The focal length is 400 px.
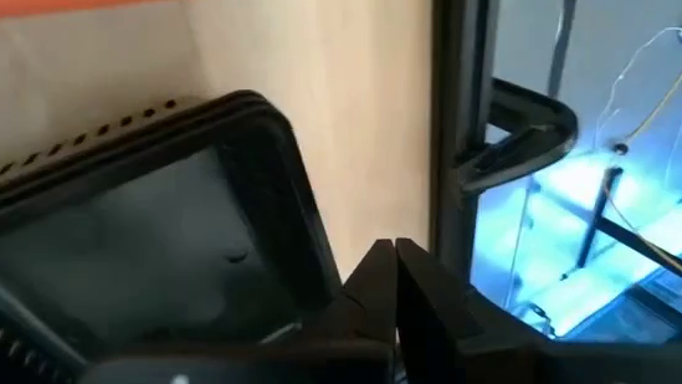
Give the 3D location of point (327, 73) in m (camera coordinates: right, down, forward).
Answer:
(-0.005, -0.047, 0.159)

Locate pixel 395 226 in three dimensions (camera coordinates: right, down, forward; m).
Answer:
(0.031, 0.020, 0.227)

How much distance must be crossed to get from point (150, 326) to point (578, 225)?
2.709m

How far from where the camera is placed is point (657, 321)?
111.05 inches

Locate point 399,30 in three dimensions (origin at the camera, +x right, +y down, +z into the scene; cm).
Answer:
(2.4, -6.6, 16.5)

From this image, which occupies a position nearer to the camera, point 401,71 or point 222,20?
point 222,20

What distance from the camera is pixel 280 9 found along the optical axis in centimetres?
13.8

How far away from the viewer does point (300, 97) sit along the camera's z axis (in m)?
0.159

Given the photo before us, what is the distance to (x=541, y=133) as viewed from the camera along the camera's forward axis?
0.201m

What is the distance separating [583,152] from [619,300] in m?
1.762

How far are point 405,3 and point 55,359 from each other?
0.198 metres

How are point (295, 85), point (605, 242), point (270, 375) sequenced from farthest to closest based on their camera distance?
point (605, 242) > point (295, 85) > point (270, 375)

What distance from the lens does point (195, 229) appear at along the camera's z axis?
0.532 ft

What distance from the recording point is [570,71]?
5.428 ft

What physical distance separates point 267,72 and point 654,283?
3843 mm

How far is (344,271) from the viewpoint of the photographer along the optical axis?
22.6cm

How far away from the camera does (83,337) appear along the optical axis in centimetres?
16.3

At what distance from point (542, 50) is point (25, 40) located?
1702 mm

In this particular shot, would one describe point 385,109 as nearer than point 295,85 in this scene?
No

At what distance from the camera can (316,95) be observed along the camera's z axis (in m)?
0.162

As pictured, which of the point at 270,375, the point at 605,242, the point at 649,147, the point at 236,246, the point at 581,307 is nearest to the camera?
the point at 270,375

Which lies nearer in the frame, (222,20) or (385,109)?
(222,20)

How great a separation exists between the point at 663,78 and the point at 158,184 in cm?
261.1
